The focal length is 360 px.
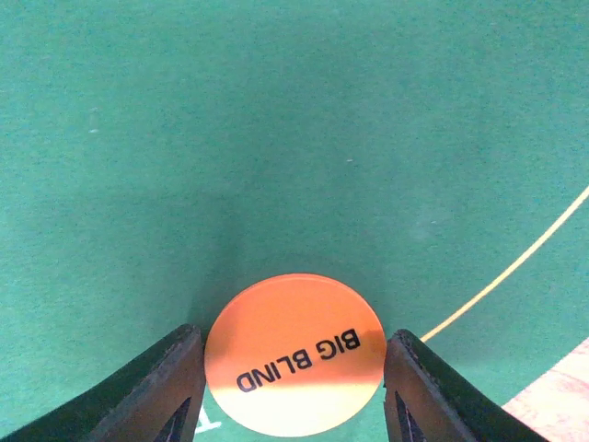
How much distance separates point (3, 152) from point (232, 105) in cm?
5.3

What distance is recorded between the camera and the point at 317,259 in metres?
0.094

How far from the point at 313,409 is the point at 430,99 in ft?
0.277

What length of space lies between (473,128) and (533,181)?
23mm

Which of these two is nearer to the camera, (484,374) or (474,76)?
(474,76)

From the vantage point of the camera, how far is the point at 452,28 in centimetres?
8.4

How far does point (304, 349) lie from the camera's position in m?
0.092

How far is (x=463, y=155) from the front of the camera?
9.1 cm

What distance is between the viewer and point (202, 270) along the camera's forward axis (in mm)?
92

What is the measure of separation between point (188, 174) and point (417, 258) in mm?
63

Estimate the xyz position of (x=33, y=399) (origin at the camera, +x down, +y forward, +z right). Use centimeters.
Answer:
(4.8, 9.6, -7.1)

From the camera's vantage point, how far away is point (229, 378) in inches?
3.63

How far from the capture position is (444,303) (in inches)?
3.95

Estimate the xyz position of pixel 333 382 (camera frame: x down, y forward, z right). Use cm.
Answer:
(4.2, 9.4, 1.0)

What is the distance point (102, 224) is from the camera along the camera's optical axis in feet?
0.286

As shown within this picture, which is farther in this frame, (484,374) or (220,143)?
(484,374)

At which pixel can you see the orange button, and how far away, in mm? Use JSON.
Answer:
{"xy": [294, 354], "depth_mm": 92}
